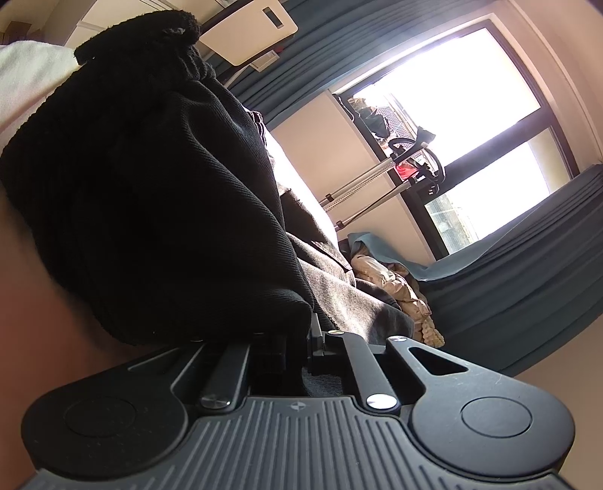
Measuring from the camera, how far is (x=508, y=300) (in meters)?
1.45

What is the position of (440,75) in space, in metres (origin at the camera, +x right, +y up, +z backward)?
(0.945, 1.153, -1.496)

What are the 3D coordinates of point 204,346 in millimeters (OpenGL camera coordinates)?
(-33, -34, -87)

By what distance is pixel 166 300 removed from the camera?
96 mm

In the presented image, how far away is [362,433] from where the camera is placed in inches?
1.88

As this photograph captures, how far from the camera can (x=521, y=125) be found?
135.7 centimetres

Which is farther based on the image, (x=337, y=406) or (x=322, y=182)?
(x=322, y=182)

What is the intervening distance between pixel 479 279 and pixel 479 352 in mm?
592

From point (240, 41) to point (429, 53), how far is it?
4.297 ft

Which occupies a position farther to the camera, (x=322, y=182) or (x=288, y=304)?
(x=322, y=182)

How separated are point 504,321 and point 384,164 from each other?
1353mm

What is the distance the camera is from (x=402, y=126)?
168.3cm

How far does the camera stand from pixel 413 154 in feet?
4.03

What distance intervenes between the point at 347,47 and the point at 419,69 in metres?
0.56

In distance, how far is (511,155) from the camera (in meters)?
1.45

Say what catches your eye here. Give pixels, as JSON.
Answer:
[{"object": "black knit garment", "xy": [150, 188]}, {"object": "window", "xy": [471, 112]}]

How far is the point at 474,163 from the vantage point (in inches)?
60.75

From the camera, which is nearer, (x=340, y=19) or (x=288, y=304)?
(x=288, y=304)
